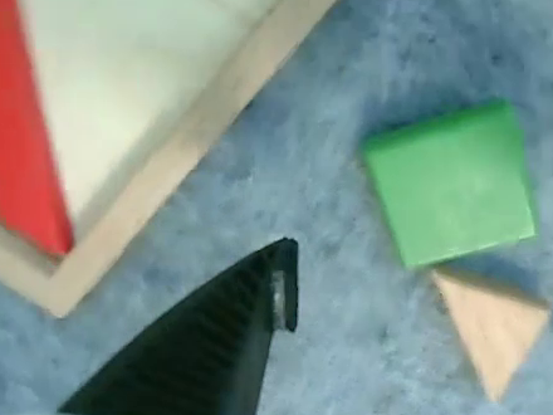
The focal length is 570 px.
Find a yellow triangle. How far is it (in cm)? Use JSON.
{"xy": [500, 322], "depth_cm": 14.8}
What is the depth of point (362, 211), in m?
0.146
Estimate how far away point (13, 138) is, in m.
0.131
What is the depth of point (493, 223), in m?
0.138
